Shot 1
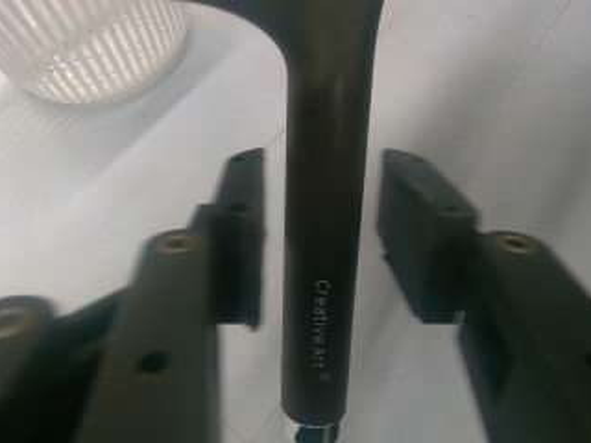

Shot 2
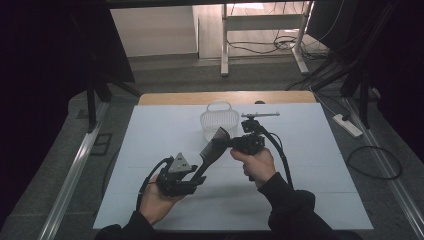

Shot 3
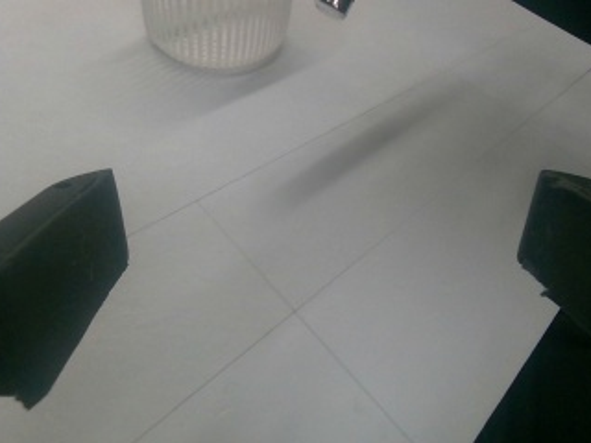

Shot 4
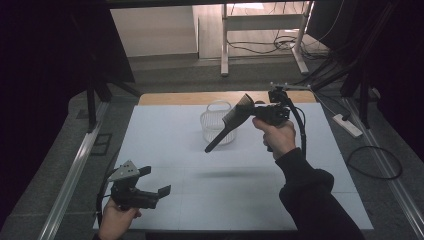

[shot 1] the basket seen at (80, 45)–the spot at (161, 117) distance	2.2 in
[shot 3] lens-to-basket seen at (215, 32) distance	11.6 in
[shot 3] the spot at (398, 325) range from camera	9.1 in
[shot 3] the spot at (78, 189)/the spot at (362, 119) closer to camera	the spot at (78, 189)
